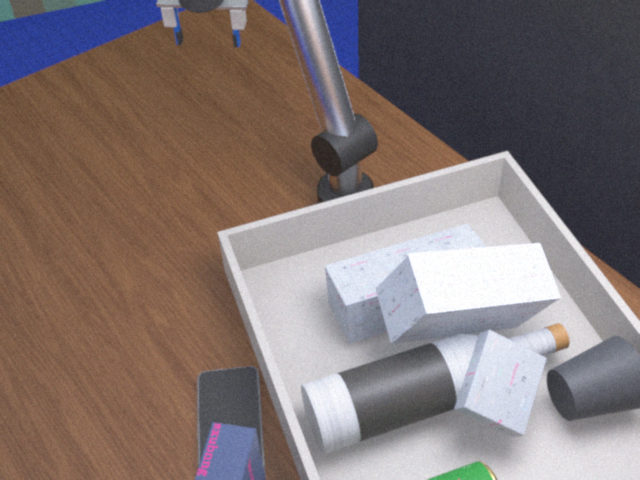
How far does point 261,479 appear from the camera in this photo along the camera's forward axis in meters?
0.772

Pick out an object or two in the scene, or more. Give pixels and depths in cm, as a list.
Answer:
- cup [597, 381]: 85.0 cm

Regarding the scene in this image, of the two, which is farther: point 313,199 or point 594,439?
point 313,199

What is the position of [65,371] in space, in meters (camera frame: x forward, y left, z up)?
(0.972, 0.302, -0.156)

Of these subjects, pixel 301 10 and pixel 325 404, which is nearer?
pixel 325 404

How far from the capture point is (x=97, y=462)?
2.924 ft

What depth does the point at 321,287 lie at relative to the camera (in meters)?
1.039

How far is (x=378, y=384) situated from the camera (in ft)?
2.797

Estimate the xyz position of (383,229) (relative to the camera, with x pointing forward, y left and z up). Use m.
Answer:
(1.102, -0.086, 0.014)

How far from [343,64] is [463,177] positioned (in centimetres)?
167.3

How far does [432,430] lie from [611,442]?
0.191 meters

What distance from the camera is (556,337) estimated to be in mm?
913

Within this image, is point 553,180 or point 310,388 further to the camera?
point 553,180

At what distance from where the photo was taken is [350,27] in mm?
2820

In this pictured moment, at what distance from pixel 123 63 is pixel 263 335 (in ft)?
2.246

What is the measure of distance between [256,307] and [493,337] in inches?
12.20

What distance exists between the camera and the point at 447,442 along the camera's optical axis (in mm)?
888

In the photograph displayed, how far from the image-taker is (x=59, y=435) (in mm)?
915
